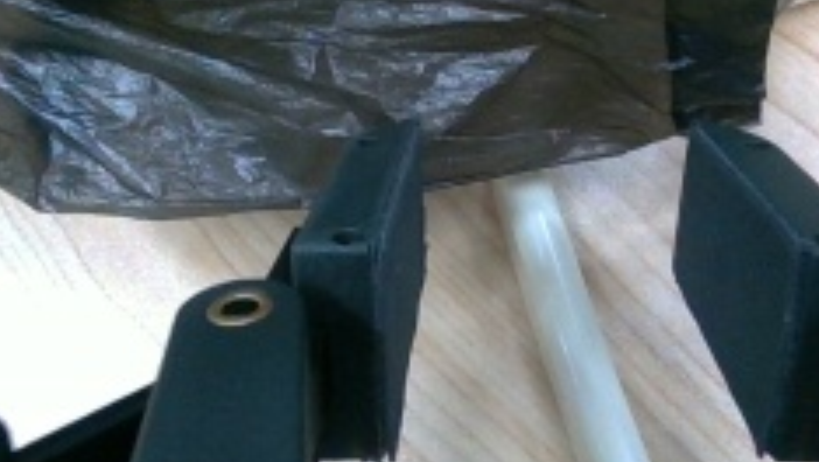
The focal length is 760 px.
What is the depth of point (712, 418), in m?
0.13
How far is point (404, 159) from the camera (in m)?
0.09
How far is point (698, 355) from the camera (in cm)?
13.8
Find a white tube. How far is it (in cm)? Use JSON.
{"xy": [565, 313], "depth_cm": 13.7}
